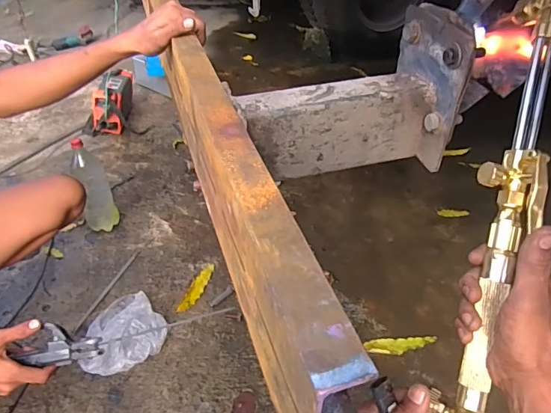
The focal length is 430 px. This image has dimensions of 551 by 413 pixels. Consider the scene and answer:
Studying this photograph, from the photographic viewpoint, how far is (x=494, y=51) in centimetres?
53.3

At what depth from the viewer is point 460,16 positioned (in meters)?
0.485

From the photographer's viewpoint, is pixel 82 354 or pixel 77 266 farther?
pixel 77 266

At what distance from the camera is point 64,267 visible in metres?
1.198

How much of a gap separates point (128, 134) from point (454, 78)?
1.478 meters

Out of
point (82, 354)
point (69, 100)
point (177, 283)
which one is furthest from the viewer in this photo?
point (69, 100)

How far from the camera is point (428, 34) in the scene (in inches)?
19.48

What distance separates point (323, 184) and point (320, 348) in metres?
1.341

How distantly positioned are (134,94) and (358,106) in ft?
5.347

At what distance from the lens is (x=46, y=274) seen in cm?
116.4

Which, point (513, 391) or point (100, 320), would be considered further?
point (100, 320)

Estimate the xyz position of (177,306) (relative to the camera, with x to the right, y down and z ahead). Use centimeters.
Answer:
(-25.4, 25.8, 111.7)

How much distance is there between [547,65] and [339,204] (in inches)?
42.80

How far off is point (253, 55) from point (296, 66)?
9.56 inches

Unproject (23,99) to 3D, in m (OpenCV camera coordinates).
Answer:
(-0.402, -0.171, 0.688)

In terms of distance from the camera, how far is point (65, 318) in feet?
3.521

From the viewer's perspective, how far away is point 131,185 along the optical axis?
1489 millimetres

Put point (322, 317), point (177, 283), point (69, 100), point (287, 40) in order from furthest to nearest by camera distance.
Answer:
point (287, 40) → point (69, 100) → point (177, 283) → point (322, 317)

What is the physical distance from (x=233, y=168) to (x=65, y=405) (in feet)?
2.598

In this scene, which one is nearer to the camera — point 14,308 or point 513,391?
point 513,391

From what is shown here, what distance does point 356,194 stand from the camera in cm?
154.0

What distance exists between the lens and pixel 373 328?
1.106 meters

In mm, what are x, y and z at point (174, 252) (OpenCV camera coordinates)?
(-296, 134, 1265)
